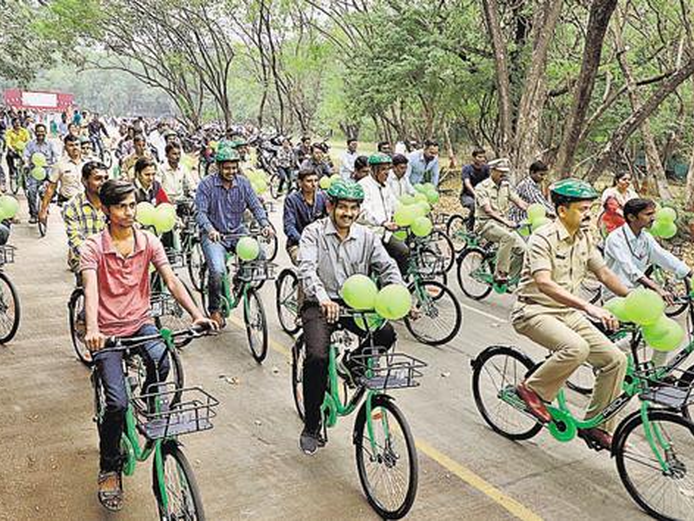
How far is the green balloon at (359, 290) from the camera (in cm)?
410.9
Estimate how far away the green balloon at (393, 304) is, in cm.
402.0
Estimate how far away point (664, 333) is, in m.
4.273
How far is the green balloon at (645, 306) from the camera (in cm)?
404.7
